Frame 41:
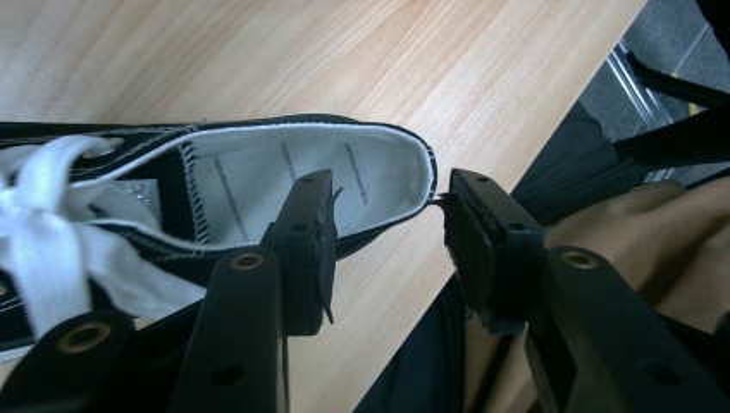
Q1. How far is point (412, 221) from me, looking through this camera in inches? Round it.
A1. 8

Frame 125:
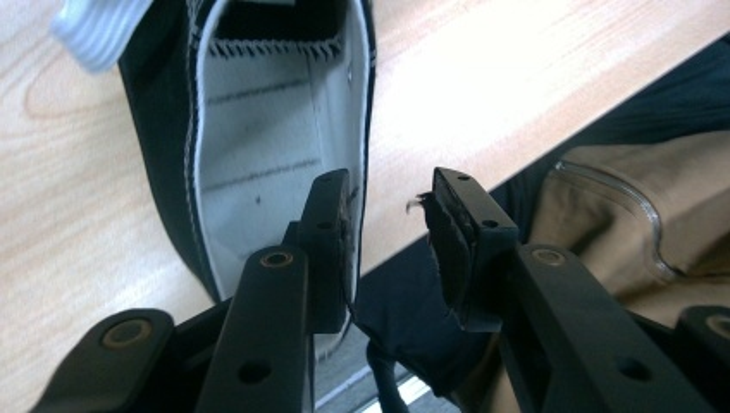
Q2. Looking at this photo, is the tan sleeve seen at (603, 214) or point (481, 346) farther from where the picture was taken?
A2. point (481, 346)

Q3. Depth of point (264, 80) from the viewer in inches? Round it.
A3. 5

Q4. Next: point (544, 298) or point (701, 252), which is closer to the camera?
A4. point (544, 298)

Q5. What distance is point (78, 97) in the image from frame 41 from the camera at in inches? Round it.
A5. 6

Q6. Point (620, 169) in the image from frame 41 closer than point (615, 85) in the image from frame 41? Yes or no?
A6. yes

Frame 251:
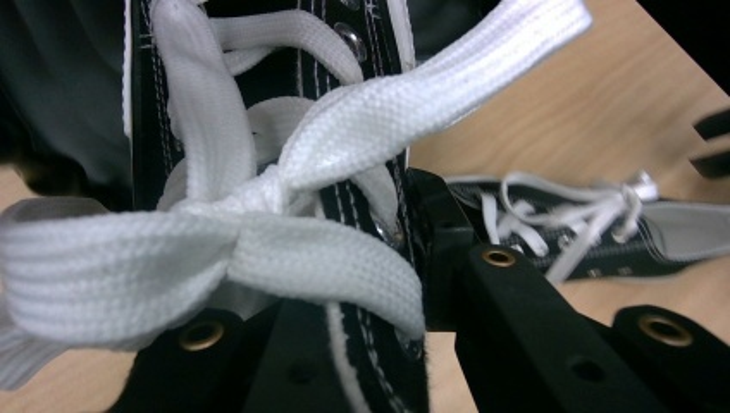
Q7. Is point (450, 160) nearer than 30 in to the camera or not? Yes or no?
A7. yes

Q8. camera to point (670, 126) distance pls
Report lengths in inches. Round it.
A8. 15

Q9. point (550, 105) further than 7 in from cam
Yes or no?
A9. yes

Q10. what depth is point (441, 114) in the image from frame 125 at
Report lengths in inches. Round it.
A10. 7

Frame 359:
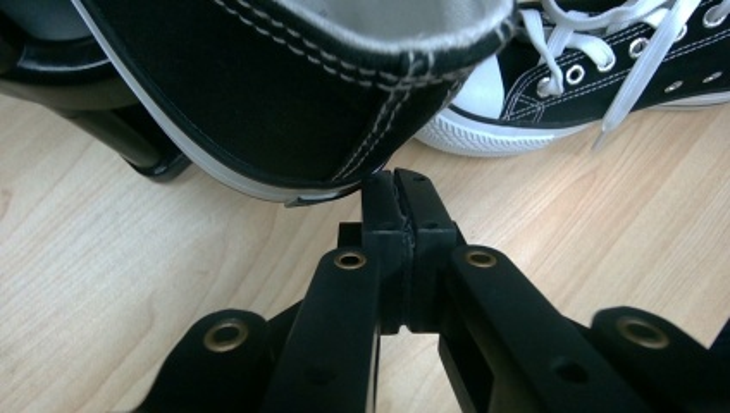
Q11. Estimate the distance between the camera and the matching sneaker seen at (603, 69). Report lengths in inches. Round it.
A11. 8

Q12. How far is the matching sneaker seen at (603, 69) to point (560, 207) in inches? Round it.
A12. 3

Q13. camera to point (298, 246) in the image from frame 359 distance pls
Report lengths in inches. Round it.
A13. 8

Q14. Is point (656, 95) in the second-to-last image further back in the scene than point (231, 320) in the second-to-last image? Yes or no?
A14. yes

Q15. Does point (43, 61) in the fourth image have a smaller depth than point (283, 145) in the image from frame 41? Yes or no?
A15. yes

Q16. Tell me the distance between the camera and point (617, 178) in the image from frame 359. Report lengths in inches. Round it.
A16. 9

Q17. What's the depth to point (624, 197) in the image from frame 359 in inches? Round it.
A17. 9

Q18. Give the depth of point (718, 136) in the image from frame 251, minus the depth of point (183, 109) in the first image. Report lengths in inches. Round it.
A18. 6

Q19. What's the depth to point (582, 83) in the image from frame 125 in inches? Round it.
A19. 8

